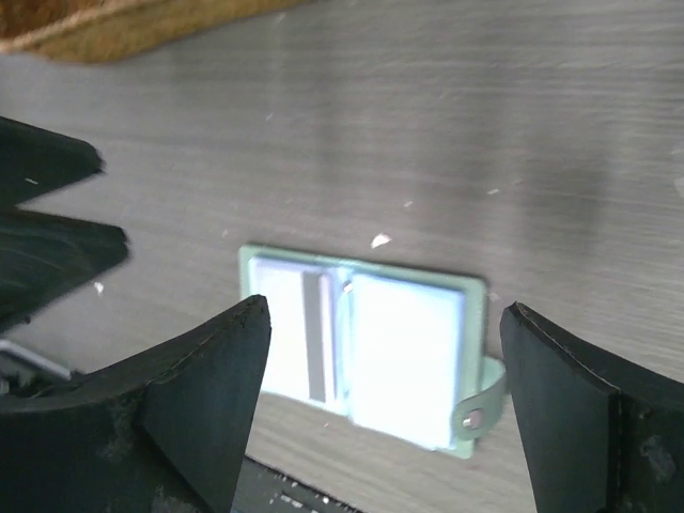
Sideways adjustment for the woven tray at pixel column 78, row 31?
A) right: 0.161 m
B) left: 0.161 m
B
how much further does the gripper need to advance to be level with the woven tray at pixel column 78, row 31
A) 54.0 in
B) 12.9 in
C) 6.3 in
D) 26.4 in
C
